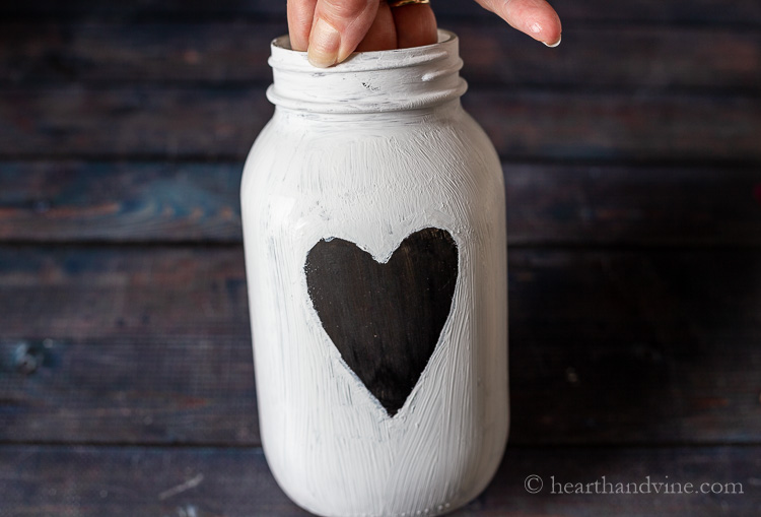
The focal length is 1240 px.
[INFO] the glass jar shoulder at <371, 164>–the spot at pixel <114, 380> distance: 20.1 centimetres
[INFO] the jar neck at <368, 79> to the jar rim at <362, 59> dist: 0.7 centimetres
[INFO] spatial distance the spot at pixel <299, 39> to the spot at pixel <359, 398>: 13.5 centimetres
[INFO] camera depth of the glass jar shoulder at <371, 164>: 44.5 centimetres
[INFO] the jar neck at <368, 79> distance from lens: 44.2 centimetres
[INFO] the jar rim at <362, 59> camera distance: 44.0 centimetres
